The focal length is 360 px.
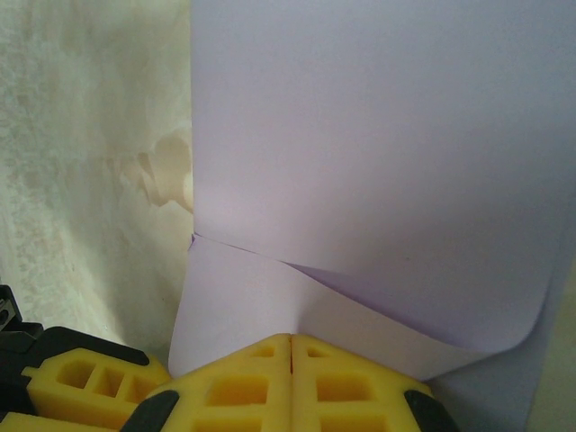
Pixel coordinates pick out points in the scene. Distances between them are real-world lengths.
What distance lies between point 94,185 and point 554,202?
0.198 m

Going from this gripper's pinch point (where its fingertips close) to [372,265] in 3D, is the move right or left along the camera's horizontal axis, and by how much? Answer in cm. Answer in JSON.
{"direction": "right", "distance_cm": 1.7}

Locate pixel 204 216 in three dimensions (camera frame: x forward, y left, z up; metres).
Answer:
(0.117, 0.027, 0.001)

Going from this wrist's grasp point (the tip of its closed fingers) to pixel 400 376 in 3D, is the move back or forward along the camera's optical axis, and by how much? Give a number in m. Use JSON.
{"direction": "back", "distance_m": 0.024}

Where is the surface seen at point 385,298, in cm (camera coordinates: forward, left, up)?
(7.5, -2.1, -1.7)

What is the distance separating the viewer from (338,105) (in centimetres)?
7.5

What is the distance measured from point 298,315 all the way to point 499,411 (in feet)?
0.153

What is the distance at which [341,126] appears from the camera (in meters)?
0.076

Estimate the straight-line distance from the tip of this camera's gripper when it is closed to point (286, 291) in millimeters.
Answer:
17

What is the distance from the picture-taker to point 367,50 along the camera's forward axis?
0.225 feet

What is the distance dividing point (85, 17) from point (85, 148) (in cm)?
6.3

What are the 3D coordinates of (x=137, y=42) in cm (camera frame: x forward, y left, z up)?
(13.2, 5.7, 6.7)

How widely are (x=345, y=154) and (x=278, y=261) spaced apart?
35mm

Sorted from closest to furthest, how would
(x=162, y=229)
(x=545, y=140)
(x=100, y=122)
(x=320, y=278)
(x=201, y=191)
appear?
(x=545, y=140)
(x=320, y=278)
(x=201, y=191)
(x=162, y=229)
(x=100, y=122)

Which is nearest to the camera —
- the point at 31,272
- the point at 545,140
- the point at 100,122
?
the point at 545,140

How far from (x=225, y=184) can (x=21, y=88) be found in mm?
262

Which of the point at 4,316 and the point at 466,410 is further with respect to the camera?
the point at 4,316

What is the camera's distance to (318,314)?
0.087m

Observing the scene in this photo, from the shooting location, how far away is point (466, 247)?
6.2 centimetres

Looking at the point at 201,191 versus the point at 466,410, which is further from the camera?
the point at 201,191

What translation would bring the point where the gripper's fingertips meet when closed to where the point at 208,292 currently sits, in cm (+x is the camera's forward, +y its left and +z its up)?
(2.8, 2.8, 1.0)

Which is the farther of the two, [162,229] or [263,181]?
[162,229]

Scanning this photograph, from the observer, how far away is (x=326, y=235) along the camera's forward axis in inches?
3.28

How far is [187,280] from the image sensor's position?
130mm

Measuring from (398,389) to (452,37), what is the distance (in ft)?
0.203

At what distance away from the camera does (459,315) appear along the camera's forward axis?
64 mm

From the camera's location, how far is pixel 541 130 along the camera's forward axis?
5.2 cm
